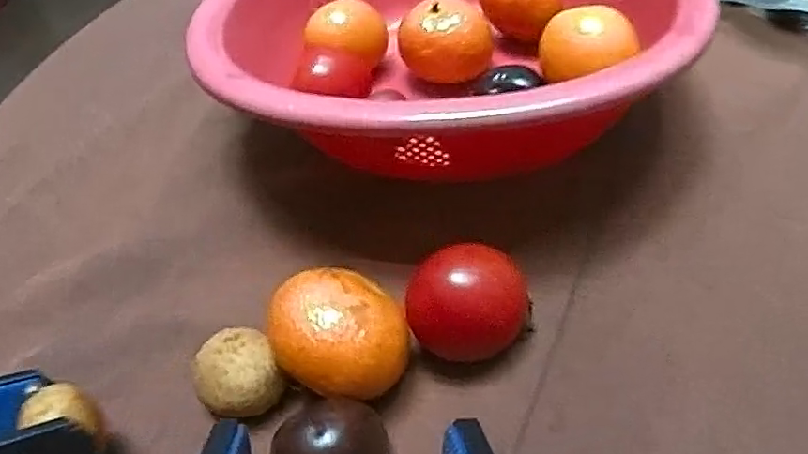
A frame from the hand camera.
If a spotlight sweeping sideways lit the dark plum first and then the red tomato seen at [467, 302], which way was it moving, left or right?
Right.
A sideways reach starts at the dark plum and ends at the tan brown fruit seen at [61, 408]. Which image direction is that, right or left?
Left.
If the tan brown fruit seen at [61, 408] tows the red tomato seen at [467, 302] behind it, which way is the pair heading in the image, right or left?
Left.
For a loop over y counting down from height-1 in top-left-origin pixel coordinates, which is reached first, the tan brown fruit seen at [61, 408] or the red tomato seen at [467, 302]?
The tan brown fruit.
